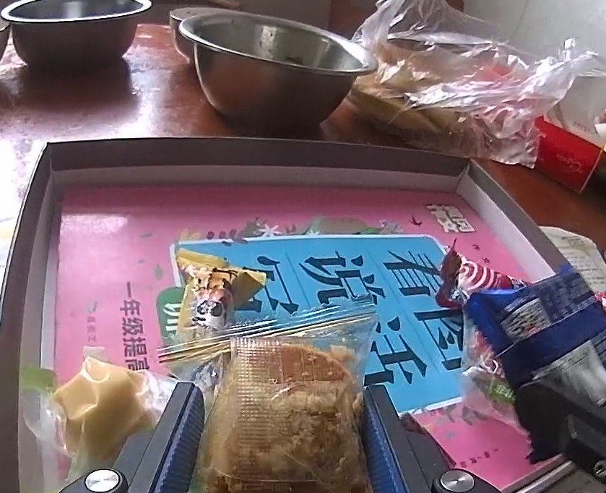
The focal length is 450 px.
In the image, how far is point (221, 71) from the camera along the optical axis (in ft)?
1.05

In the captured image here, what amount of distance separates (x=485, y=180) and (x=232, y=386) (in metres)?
0.28

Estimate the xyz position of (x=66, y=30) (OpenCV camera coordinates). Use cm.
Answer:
(-21.8, -20.8, 34.2)

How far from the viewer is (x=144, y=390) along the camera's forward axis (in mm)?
125

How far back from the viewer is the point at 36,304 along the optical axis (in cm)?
16.1

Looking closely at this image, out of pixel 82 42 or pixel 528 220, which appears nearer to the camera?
pixel 528 220

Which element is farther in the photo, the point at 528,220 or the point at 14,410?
the point at 528,220

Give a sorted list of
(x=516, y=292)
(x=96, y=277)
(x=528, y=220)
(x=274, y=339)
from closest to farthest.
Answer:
1. (x=274, y=339)
2. (x=516, y=292)
3. (x=96, y=277)
4. (x=528, y=220)

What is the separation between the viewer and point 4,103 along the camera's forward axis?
12.56 inches

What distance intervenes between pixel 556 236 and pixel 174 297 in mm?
338

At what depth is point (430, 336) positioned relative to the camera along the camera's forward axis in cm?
21.5

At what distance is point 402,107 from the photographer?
1.311 feet

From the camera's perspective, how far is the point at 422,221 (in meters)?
0.30

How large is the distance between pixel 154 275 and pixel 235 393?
0.11m

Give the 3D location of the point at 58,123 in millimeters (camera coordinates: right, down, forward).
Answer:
(-192, -101, 308)

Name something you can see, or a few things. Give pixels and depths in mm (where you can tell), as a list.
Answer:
- small yellow-wrapped sweet [215, 288]: 166 mm
- clear-wrapped crumbly brown pastry [284, 429]
- pale yellow candy [96, 411]: 110 mm
- shallow grey box [251, 151]: 265 mm

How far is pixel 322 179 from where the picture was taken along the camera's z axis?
291 millimetres

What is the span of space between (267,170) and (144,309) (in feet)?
0.42
